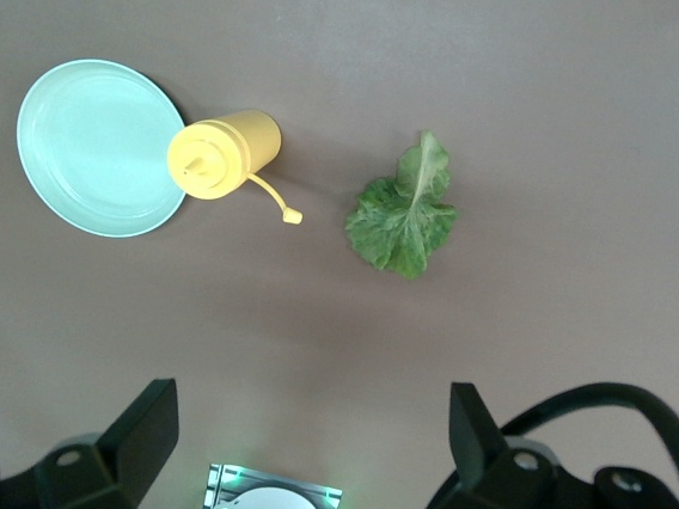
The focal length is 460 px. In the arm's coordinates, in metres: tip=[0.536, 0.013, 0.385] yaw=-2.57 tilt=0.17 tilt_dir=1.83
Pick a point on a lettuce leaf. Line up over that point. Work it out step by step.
Lettuce leaf: pixel (399, 222)
Where the gripper would land: (352, 184)
Gap right in the picture: about 0.054 m
Gap up in the picture: about -0.042 m
Picture right, in the arm's axes = (cos(yaw), sin(yaw)) = (cos(-2.57), sin(-2.57)) = (-0.841, -0.541)
Picture up, in the arm's axes = (-sin(yaw), cos(yaw)) = (0.541, -0.841)
Move = gap right * picture right + gap up * picture up = 0.054 * (-0.841, -0.541) + (-0.042) * (0.541, -0.841) = (-0.068, 0.006) m
New position = tip + move = (0.536, 0.013) + (-0.068, 0.006) = (0.468, 0.019) m
Distance to move = sqrt((-0.068)^2 + 0.006^2) = 0.068 m
Already lined up (within 0.02 m)? 0.068 >= 0.02, so no
